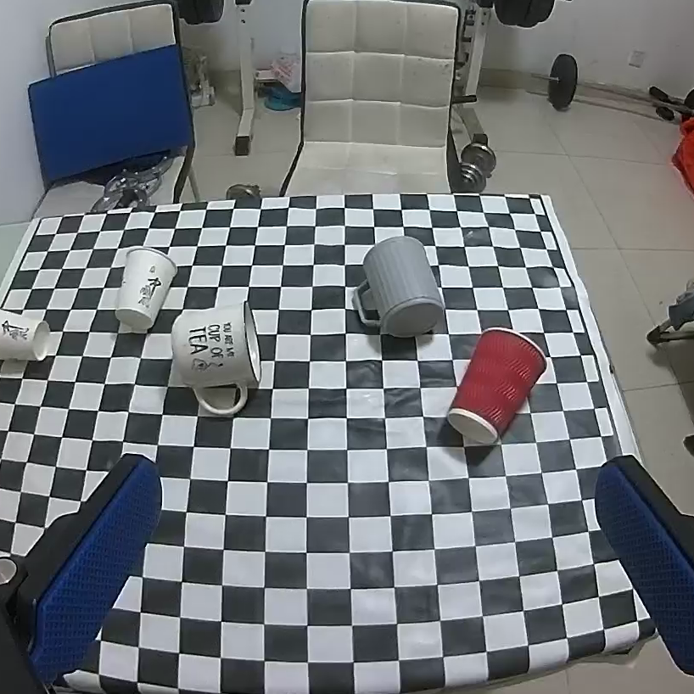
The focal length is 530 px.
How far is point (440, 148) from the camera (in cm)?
142.5
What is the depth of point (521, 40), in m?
2.35
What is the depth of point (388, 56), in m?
1.25
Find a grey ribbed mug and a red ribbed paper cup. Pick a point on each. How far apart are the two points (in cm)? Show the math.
Grey ribbed mug: pixel (401, 286), depth ≈ 62.6 cm
Red ribbed paper cup: pixel (498, 383), depth ≈ 56.0 cm
Offset in the image plane ≈ 14.9 cm
Depth offset = 62.6 - 56.0 = 6.6 cm
Total distance = √(offset in the image plane² + depth offset²) = √(14.9² + 6.6²) = 16.3 cm
